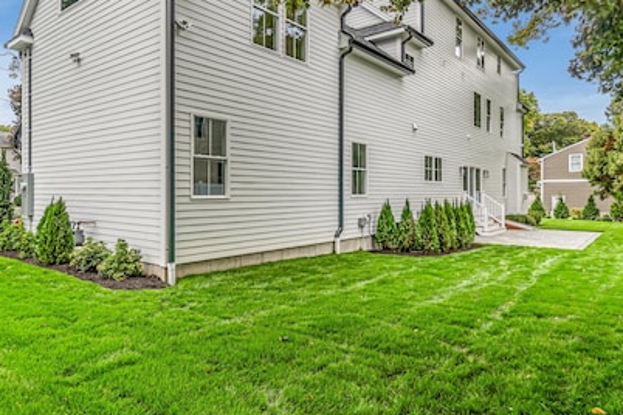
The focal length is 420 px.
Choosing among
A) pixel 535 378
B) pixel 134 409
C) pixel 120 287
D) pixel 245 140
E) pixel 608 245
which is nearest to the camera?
pixel 134 409

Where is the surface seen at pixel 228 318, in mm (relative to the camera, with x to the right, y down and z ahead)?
(-950, 1253, 4734)

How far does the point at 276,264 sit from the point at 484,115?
12.9m

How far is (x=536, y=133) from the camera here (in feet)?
154

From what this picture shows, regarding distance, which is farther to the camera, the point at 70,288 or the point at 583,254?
the point at 583,254

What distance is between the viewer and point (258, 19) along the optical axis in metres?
7.98

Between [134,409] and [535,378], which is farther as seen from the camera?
[535,378]

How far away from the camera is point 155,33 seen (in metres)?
6.58

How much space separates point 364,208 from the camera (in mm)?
10758

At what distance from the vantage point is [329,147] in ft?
31.2

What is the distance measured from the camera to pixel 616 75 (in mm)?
4789

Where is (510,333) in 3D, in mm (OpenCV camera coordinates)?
(2020, 1295, 4456)

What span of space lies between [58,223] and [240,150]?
3.65 m

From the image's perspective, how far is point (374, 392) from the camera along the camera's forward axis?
3.04m

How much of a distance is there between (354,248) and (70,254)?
20.2ft

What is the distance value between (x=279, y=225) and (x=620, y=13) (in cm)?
596

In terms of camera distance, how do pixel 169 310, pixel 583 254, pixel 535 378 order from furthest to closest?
pixel 583 254 → pixel 169 310 → pixel 535 378

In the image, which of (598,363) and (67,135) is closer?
(598,363)

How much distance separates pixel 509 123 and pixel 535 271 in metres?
14.2

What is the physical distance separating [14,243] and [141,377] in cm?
794

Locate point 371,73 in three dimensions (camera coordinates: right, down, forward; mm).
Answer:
(1472, -3389, 10887)

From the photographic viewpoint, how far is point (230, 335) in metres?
4.15

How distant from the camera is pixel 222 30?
23.9ft
